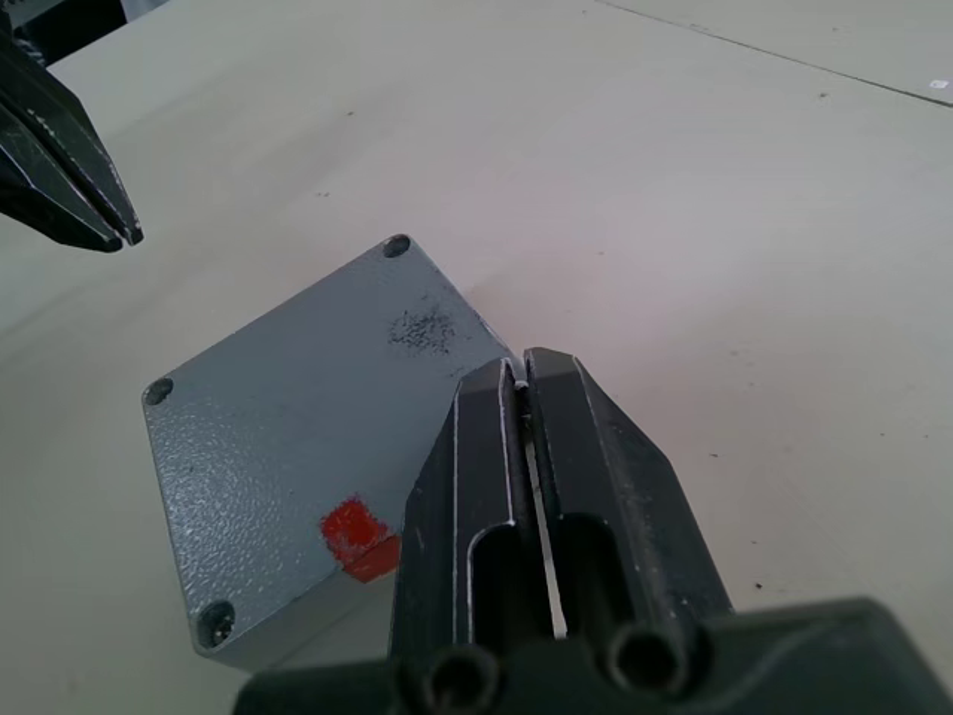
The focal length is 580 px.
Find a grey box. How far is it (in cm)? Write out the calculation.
Location: (295, 431)
Opposite edges: (173, 548), (503, 346)
Apparent span = sqrt((503 - 173)^2 + (548 - 346)^2) = 387 px
True span ≈ 7.3 cm
Depth = focal length * true span / apparent span = 580 * 7.3 / 387 = 10.9 cm
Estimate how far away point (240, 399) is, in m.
0.123
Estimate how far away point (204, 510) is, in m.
0.109
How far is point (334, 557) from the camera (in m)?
0.095
